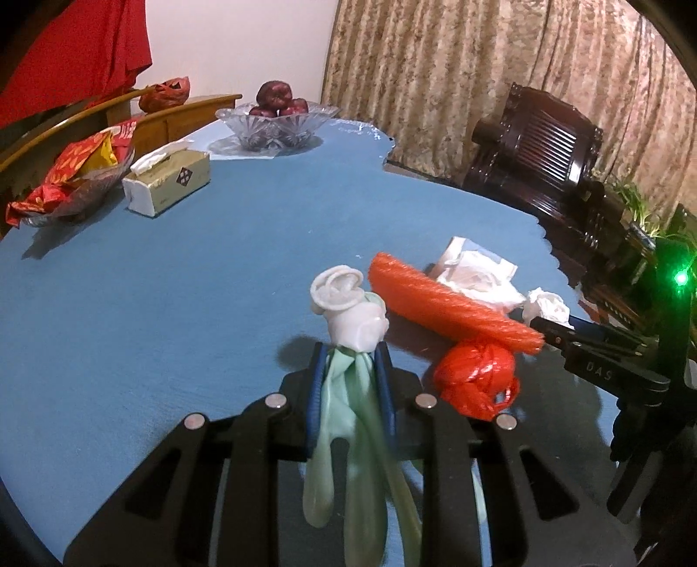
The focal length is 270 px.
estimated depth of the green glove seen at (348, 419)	0.095 meters
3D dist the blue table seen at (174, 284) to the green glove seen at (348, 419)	0.205 meters
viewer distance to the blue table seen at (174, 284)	0.208 meters
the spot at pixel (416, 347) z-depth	0.197 meters
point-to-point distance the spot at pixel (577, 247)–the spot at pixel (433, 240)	1.176 meters
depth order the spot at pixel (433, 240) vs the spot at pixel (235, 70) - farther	the spot at pixel (235, 70)
